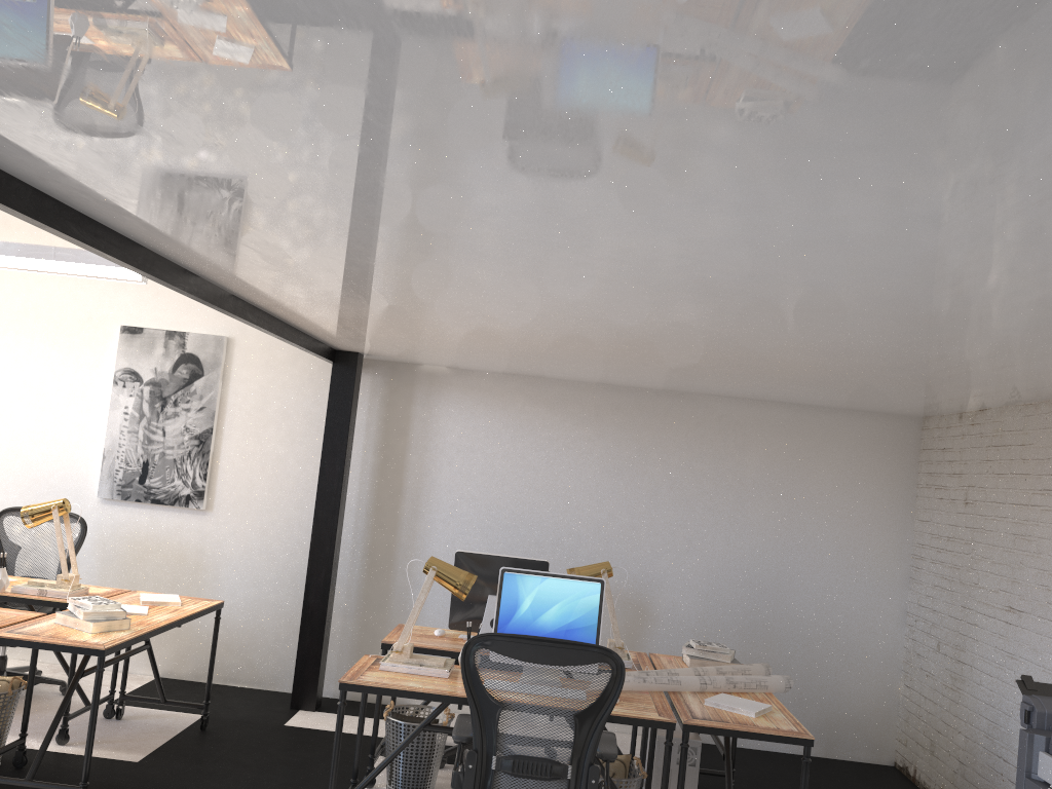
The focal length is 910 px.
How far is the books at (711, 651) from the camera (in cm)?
486.4
